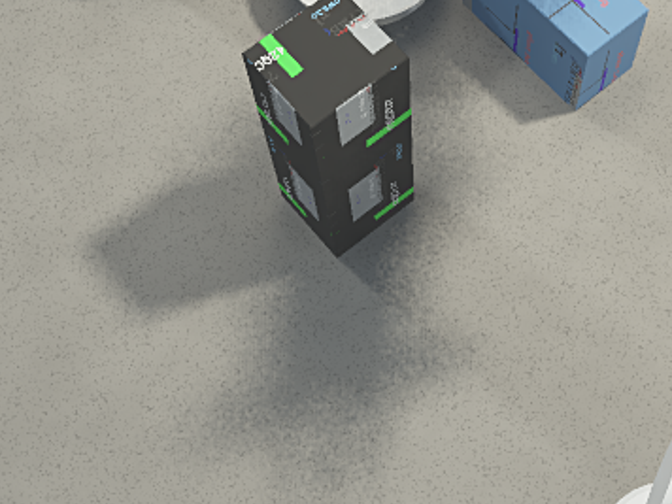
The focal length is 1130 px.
(1) How much distance separates the camera from the spot at (478, 270)? Answer in cm. Reply in plain English.
Solution: From the look of it, the spot at (478, 270) is 81.6 cm from the camera.
(2) Depth of the box near (336, 117) from the viewer? Answer in cm. Reply in plain English.
Solution: The z-distance from the camera to the box near (336, 117) is 65.9 cm.
(3) What depth would a depth sensor at the camera report for the spot at (544, 42)? Answer in cm. Reply in plain English.
Solution: The depth of the spot at (544, 42) is 82.9 cm.
